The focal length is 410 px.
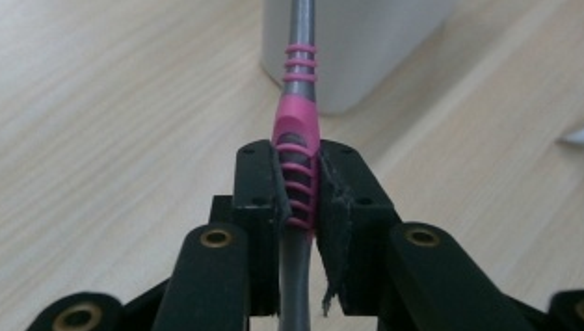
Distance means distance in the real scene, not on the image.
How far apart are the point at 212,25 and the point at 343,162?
0.208 meters

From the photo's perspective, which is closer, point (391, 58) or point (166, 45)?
point (391, 58)

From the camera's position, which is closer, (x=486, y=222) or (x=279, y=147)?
(x=279, y=147)

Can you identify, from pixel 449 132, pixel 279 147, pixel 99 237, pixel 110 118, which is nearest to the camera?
pixel 279 147

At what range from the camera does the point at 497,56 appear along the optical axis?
28.5 cm

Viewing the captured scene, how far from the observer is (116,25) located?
10.17 inches

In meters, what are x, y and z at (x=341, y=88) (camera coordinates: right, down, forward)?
(0.026, -0.042, 0.222)

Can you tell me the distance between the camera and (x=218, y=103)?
0.244 meters

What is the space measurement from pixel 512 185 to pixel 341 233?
8.05 inches

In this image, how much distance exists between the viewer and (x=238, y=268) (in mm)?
63

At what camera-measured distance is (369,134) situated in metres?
0.248

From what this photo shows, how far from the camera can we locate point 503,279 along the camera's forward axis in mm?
224

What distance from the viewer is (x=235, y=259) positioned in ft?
0.214

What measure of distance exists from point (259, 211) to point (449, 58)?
0.247m

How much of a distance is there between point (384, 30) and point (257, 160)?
116 mm

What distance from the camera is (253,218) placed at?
0.246ft

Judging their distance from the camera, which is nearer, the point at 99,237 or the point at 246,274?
the point at 246,274

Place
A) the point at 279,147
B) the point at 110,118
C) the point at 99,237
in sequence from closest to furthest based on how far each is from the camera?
the point at 279,147
the point at 99,237
the point at 110,118

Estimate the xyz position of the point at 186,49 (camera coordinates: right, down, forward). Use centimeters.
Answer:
(-6.9, -7.6, 25.7)

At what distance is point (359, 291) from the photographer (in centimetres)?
8.0

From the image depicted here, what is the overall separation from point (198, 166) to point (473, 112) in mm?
176

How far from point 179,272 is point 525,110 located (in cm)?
27.1

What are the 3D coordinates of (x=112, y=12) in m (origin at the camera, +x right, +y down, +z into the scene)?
(-0.123, -0.105, 0.262)
